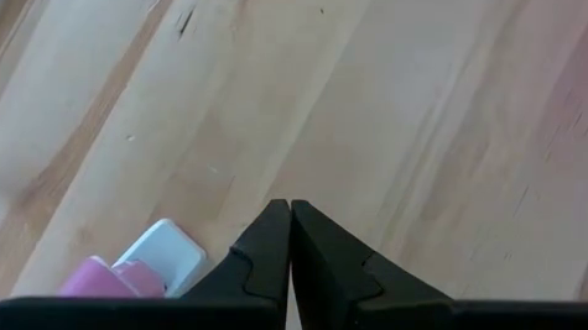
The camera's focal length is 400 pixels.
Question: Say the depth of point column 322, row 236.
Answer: 3.2 in

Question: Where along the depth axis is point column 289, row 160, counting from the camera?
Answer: 7.2 in

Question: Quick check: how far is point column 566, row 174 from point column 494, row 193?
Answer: 1.2 in

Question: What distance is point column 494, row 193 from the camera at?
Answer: 7.1 in

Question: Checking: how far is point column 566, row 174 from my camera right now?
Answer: 7.1 in

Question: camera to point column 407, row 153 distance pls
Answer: 7.1 in

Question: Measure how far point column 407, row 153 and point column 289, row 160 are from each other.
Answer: 2.1 in

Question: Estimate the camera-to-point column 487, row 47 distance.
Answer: 7.2 in

